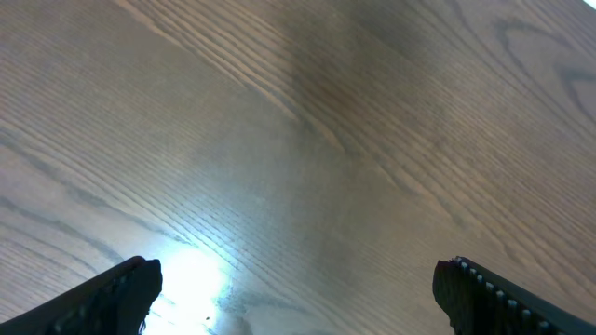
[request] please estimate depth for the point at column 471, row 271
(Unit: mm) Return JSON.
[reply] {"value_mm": 82}
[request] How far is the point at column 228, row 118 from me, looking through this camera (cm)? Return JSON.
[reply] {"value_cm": 35}
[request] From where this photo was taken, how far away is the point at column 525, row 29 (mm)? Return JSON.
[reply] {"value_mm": 394}
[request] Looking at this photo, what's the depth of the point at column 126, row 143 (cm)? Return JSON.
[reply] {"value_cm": 34}
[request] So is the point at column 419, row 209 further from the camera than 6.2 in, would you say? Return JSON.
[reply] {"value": true}
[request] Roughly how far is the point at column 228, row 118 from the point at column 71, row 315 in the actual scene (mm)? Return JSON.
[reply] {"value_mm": 305}
